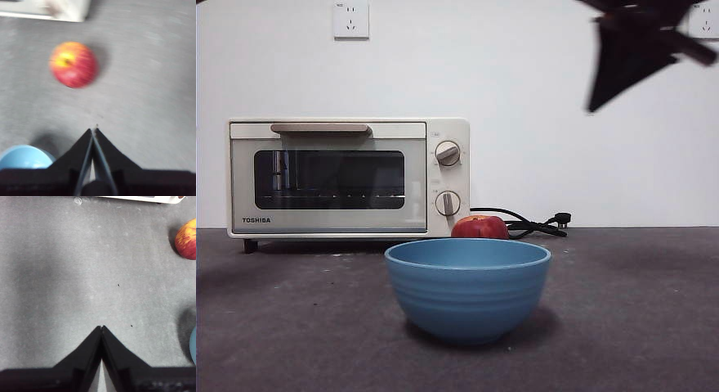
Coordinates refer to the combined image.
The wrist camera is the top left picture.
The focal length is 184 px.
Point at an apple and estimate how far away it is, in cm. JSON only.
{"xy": [73, 64], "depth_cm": 28.2}
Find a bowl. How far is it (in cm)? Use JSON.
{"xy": [22, 158], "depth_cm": 32.2}
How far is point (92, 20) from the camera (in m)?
0.36
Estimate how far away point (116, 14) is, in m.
0.35
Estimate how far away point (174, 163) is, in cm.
27.4
